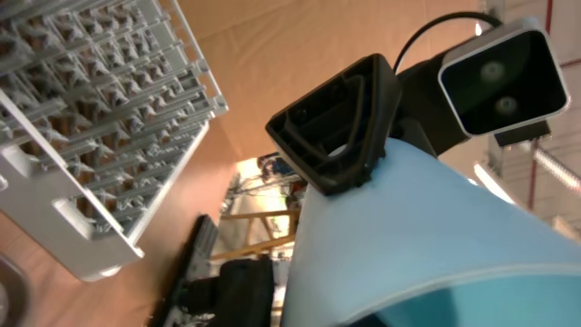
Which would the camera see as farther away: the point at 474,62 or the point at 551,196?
the point at 551,196

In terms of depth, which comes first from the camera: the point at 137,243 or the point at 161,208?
the point at 137,243

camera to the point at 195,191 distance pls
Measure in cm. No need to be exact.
70cm

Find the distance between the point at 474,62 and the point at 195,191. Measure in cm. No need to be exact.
65cm

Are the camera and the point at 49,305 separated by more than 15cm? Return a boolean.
true

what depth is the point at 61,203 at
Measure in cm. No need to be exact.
32cm

